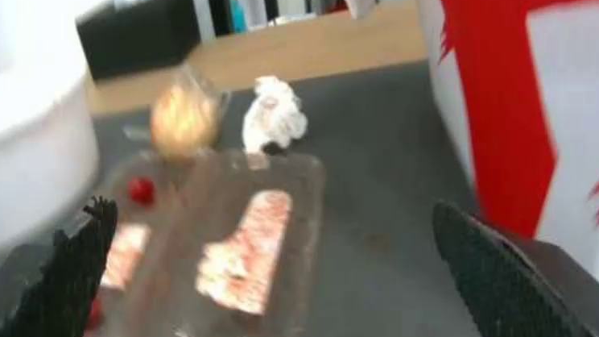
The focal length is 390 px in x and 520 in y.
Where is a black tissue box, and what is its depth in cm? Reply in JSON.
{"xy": [150, 33], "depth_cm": 75.9}
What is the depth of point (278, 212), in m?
0.349
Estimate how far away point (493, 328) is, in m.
0.099
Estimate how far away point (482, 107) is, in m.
0.198
